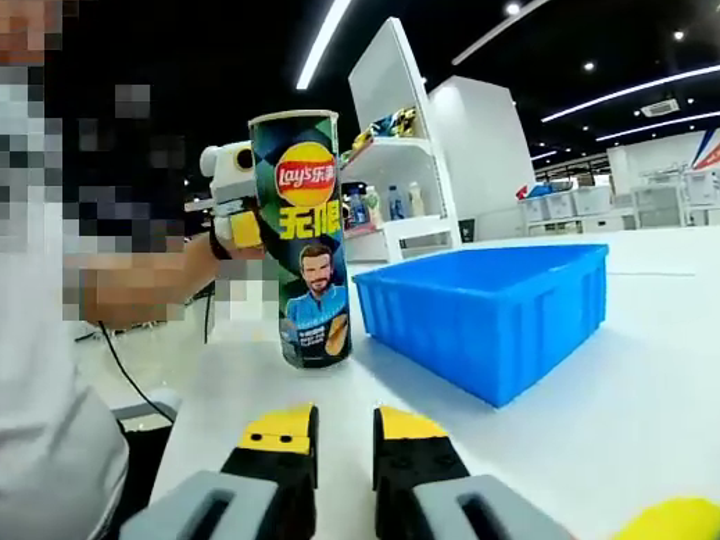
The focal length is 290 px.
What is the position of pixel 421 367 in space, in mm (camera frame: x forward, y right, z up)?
(233, 52, -81)

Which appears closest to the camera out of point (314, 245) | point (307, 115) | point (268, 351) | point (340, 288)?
point (307, 115)

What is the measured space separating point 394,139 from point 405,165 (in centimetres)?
25.8

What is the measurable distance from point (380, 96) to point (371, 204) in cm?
78.8

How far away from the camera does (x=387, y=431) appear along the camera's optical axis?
3.32 inches

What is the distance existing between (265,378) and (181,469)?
14.1 cm

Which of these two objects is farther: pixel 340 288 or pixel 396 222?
pixel 396 222

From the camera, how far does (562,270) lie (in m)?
0.150

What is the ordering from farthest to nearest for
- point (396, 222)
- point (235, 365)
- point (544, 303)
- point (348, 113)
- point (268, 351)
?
1. point (348, 113)
2. point (396, 222)
3. point (268, 351)
4. point (235, 365)
5. point (544, 303)

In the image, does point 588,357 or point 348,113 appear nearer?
point 588,357

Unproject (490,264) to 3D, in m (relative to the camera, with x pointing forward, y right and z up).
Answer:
(0.331, 0.158, 0.006)

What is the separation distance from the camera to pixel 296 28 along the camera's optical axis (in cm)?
193.4

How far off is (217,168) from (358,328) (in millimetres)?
263

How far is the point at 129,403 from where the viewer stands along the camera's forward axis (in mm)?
356

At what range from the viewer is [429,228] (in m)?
1.252

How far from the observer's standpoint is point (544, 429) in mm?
115

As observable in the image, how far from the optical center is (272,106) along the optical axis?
3.257 m

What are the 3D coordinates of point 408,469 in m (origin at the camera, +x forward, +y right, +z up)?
(0.065, 0.014, -0.053)

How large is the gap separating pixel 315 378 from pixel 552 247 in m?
0.258

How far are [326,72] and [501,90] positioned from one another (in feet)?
7.147

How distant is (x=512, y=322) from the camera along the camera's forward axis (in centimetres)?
13.8

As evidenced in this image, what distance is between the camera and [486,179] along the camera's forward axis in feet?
8.678

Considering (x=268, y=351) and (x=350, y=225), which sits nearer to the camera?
(x=268, y=351)
